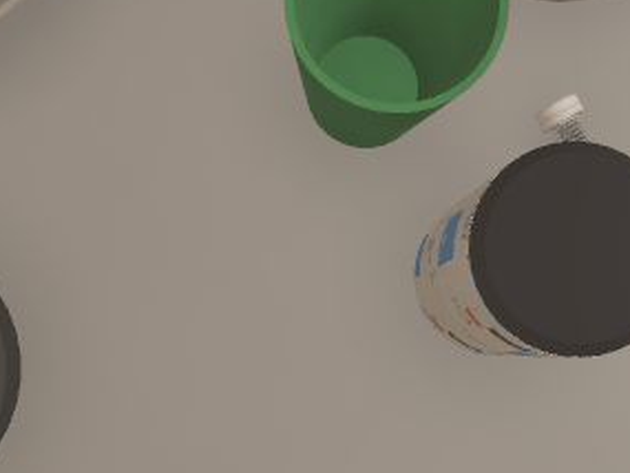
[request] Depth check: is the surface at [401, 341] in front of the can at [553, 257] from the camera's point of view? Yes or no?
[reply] No
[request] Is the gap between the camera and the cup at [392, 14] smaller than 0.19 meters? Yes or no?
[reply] No
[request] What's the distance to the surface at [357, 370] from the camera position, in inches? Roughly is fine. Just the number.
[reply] 16
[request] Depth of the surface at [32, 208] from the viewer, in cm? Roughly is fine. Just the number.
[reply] 41
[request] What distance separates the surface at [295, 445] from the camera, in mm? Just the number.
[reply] 406
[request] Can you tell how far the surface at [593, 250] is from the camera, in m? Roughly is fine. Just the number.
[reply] 0.30
